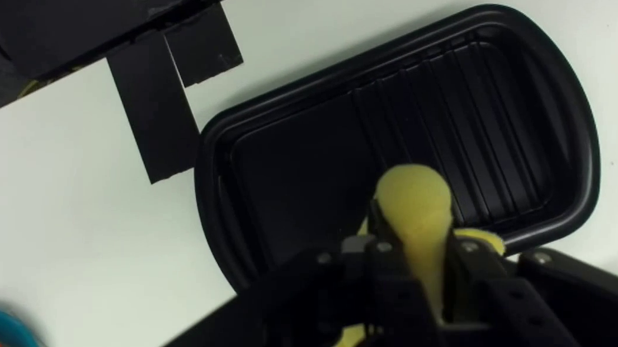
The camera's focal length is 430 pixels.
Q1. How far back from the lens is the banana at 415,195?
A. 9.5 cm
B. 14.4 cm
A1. B.

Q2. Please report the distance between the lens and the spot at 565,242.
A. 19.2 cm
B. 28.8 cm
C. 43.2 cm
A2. B.

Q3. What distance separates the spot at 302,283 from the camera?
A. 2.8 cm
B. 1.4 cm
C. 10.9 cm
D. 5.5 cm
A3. C.

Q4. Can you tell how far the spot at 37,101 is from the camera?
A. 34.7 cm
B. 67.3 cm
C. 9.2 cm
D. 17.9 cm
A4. A.

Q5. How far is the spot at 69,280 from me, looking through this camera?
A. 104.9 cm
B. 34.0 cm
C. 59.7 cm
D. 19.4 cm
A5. B.

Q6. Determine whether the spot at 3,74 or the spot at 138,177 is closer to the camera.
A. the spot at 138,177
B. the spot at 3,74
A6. A.

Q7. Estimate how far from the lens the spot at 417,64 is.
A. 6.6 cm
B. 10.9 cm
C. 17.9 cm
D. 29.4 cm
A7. D.

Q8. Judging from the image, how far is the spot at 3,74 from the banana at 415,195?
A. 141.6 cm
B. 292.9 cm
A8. A.

